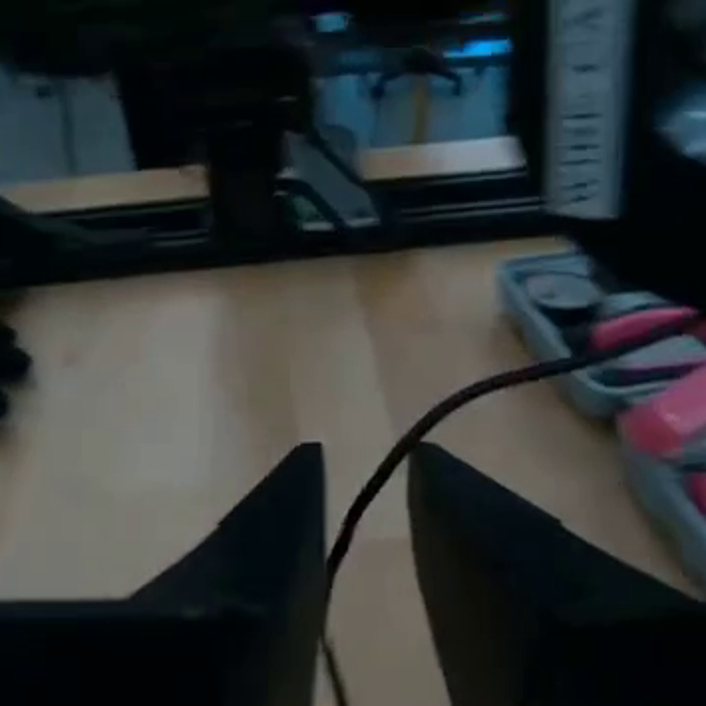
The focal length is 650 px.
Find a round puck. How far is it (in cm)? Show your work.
Location: (563, 291)
Opposite edges: (529, 297), (601, 297)
Size in pixels = 601 - 529 = 72 px
Actual size: about 3.8 cm
Distance = focal length * actual size / size in pixels = 650 * 3.8 / 72 = 34.3 cm
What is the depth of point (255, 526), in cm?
7.4
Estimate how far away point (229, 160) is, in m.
0.395
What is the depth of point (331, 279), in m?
0.412
